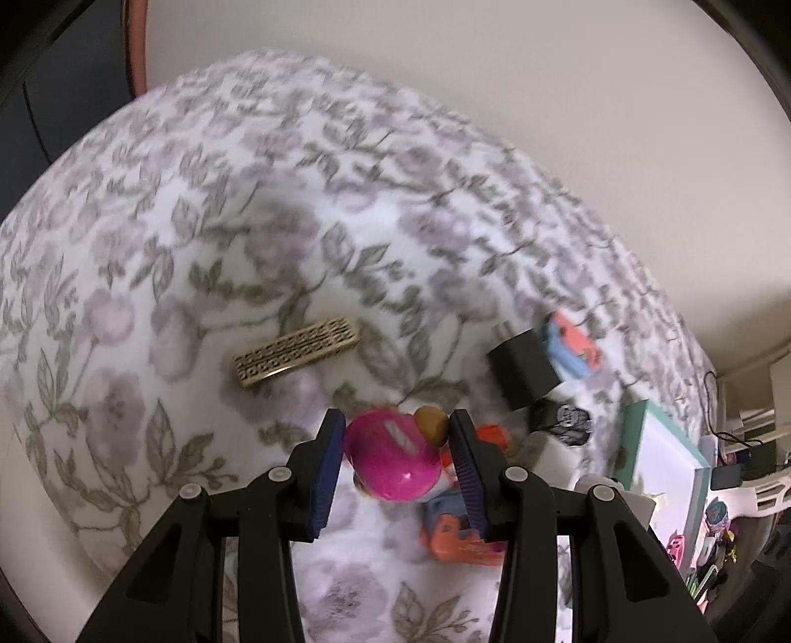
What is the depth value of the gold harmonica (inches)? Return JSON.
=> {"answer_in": 7.5}
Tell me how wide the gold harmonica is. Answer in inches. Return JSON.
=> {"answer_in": 0.9}
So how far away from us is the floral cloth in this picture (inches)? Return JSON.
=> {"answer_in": 9.2}
